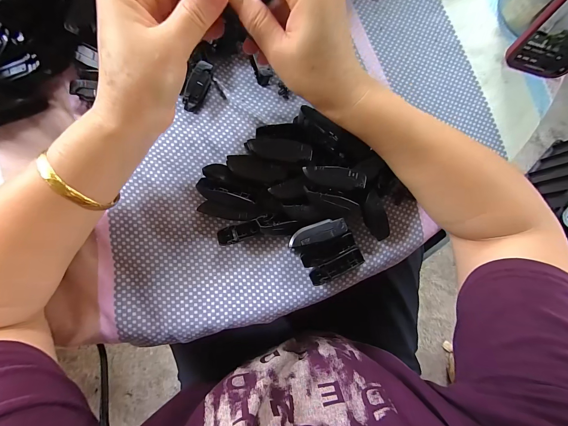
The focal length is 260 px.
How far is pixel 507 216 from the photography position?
22.1 cm

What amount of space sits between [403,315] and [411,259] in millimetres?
96

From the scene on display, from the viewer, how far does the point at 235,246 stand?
0.26m

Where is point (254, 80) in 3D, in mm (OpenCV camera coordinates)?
(-32, -141, 282)

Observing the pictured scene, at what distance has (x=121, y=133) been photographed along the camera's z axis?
0.17m

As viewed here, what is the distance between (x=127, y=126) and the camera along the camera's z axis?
0.17 meters

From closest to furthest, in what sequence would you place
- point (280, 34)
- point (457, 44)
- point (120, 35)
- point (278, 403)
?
point (120, 35) → point (280, 34) → point (278, 403) → point (457, 44)

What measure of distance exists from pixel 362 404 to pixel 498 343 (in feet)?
0.39

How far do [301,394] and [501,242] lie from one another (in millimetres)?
225

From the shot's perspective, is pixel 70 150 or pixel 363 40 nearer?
pixel 70 150

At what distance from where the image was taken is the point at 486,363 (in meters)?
0.19

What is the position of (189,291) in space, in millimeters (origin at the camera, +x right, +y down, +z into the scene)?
(-89, 74, 249)

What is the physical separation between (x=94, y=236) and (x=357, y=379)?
27.8 centimetres

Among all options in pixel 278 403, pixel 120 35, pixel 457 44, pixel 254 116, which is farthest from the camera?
pixel 457 44

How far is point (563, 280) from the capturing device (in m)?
0.19

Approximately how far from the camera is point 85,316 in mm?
239

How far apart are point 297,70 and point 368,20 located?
0.637 ft

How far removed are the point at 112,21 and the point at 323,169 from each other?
0.553ft

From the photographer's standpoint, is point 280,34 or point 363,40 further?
point 363,40

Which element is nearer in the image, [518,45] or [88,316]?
[88,316]

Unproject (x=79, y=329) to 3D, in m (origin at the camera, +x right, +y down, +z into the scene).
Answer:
(-0.184, 0.105, 0.238)

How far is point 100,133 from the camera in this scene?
0.17m

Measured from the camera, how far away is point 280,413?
22.2 cm
